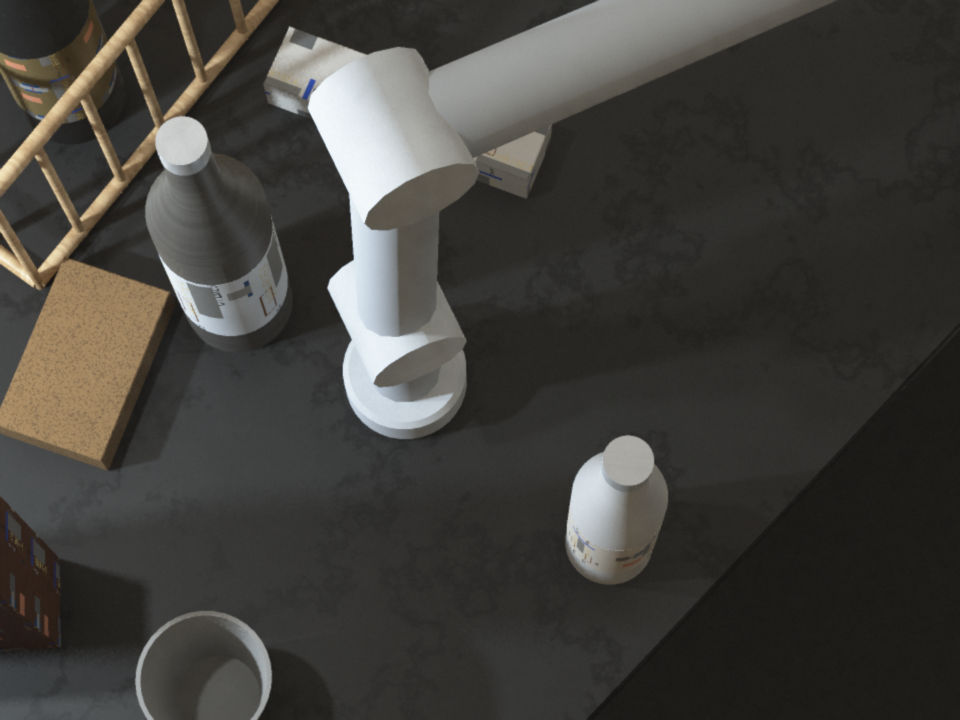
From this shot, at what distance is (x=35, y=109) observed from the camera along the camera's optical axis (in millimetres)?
1561

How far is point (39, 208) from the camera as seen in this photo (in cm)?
160.4

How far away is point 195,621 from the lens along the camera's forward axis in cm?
144.2

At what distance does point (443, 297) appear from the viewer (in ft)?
4.625

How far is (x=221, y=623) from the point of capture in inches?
56.87

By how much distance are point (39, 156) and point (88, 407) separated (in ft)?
0.608

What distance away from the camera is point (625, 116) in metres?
1.621

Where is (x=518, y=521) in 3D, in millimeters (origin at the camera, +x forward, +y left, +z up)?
(1538, -26, -110)

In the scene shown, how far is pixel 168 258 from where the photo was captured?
1403 millimetres

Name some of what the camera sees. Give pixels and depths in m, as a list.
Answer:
- cup (203, 670): 1.507 m

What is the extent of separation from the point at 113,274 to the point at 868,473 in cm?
98.4

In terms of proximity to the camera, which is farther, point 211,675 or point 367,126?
point 211,675

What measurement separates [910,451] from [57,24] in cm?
114.2

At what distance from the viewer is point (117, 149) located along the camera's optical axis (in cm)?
161.6

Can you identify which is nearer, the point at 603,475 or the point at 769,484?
the point at 603,475

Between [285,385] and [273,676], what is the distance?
0.665 feet

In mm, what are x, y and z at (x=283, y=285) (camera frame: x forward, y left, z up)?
(1524, 133, 50)

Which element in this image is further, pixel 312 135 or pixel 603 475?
pixel 312 135
